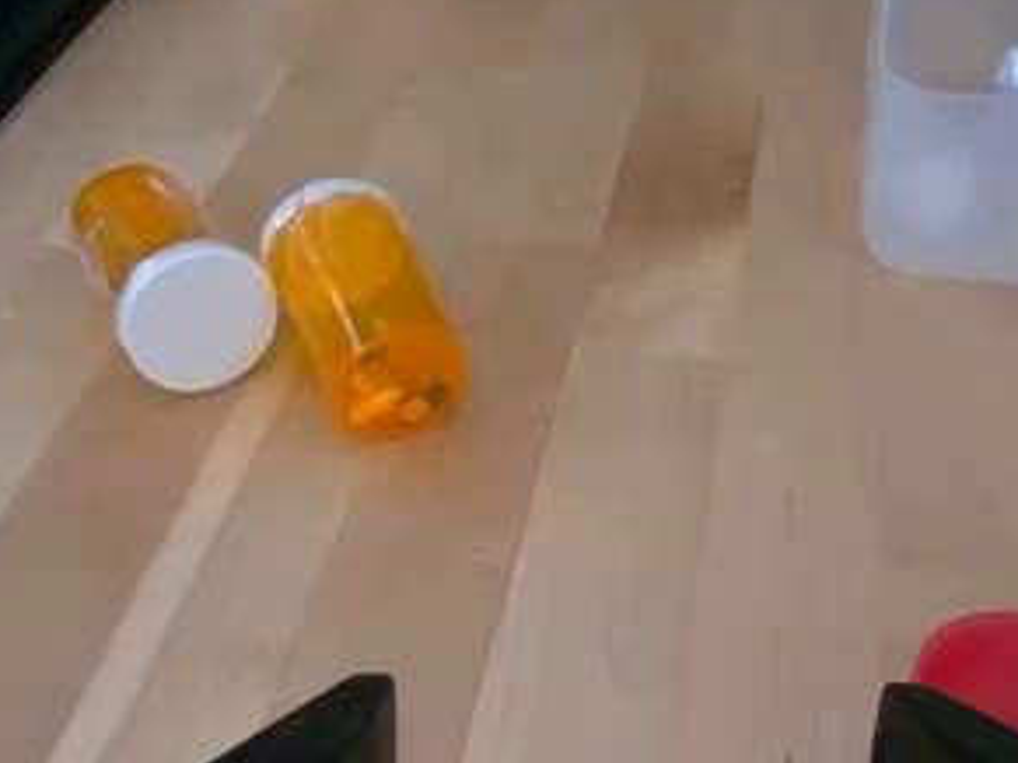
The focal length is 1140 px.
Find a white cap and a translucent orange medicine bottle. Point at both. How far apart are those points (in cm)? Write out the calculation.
White cap: pixel (197, 306), depth ≈ 31.9 cm
Translucent orange medicine bottle: pixel (344, 267), depth ≈ 31.7 cm
Offset in the image plane ≈ 4.3 cm
Depth offset = 31.9 − 31.7 = 0.2 cm
Distance = √(offset in the image plane² + depth offset²) = √(4.3² + 0.2²) = 4.3 cm
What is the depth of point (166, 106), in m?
0.439
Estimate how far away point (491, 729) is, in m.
0.267
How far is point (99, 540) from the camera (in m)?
0.302
